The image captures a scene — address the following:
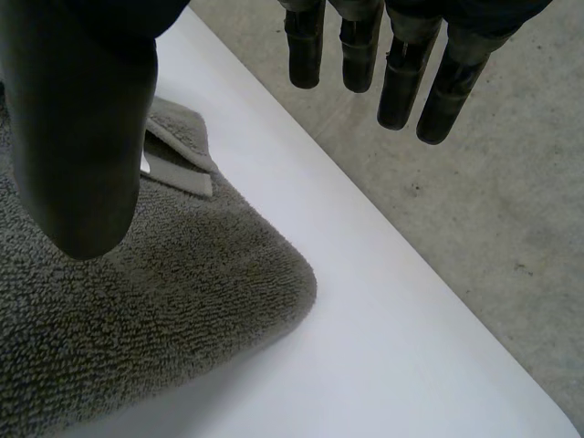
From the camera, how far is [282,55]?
0.731 meters

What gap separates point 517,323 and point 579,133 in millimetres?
305

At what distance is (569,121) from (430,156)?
19.6 centimetres

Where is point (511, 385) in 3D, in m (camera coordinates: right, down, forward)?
(0.308, 0.235, 0.493)

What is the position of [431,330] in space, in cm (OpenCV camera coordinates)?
(17.8, 14.4, 44.8)

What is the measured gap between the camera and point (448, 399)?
35.9cm

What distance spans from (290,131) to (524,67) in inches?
14.80

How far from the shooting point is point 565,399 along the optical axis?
0.559m

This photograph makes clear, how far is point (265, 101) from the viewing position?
0.681 m

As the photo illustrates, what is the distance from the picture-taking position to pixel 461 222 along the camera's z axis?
0.604m

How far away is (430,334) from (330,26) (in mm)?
565

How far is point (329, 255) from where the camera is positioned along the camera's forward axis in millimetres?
417

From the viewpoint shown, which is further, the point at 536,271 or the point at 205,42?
the point at 205,42

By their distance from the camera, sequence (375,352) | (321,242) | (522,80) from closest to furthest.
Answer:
1. (375,352)
2. (321,242)
3. (522,80)

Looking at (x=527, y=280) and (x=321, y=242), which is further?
(x=527, y=280)

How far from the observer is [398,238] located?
24.44 inches

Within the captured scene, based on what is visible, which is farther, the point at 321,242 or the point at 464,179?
the point at 464,179

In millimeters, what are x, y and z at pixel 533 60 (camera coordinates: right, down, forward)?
(364, -231, 529)

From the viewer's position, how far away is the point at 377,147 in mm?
659

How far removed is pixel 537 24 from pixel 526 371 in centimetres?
53.6

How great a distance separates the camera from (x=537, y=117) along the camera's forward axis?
535mm

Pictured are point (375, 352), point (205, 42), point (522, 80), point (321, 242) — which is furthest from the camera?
point (205, 42)

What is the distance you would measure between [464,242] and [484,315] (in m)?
0.128
